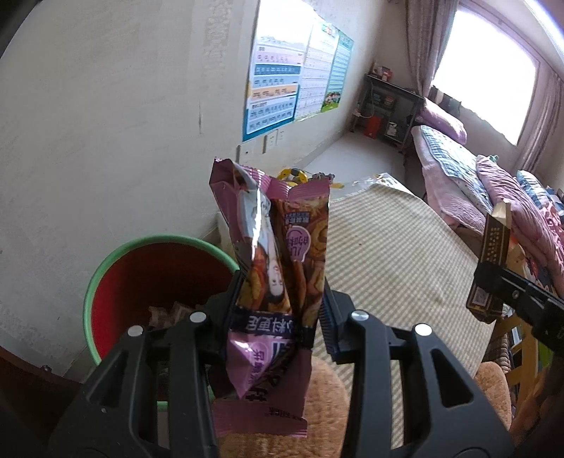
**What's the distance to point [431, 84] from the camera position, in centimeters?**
169.2 cm.

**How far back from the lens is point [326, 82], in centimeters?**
109.5 cm.

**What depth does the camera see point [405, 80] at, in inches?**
74.1 in.

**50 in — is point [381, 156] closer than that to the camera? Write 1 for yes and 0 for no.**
0

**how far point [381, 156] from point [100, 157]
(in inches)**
85.7 in.

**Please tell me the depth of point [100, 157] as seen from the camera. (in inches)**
12.0 in.

